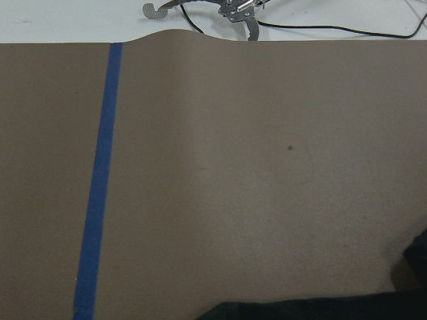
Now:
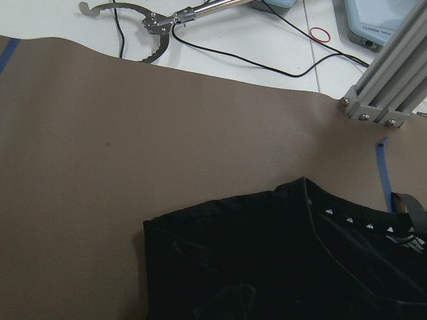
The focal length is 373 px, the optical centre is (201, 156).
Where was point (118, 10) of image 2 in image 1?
[186, 5]
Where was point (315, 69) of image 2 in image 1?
[424, 25]
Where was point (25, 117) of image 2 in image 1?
[172, 132]
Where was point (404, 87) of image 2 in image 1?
out of view
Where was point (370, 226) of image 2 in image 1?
out of view
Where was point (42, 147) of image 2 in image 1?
[212, 166]
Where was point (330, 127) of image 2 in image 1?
out of view
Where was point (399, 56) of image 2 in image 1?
out of view
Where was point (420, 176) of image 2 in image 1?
out of view
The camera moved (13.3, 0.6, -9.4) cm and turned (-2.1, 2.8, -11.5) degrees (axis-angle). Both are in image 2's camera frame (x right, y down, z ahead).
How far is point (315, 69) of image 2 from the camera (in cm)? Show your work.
Match in image 1: (424, 25)
Lens distortion: small
Corrected for the turn = (424, 25) rotated by (2.1, -2.8, 11.5) degrees = (425, 58)
Parallax in x = 425 − 315 = 110 px
Pixels from centre = 425 − 201 = 224 px
Depth = (focal length × move right − pixels from centre × move ahead) / parallax = (373 × 13.3 − 224 × (-9.4)) / 110 = (4960.9 − (-2105.6)) / 110 = 7066.5 / 110 = 64.2 cm
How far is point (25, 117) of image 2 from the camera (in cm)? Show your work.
Match in image 1: (172, 132)
Lens distortion: small
Corrected for the turn = (172, 132) rotated by (2.1, -2.8, 11.5) degrees = (160, 111)
Parallax in x = 160 − 25 = 135 px
Pixels from centre = 160 − 201 = -41 px
Depth = (focal length × move right − pixels from centre × move ahead) / parallax = (373 × 13.3 − (-41) × (-9.4)) / 135 = (4960.9 − 385.4) / 135 = 4575.5 / 135 = 33.9 cm
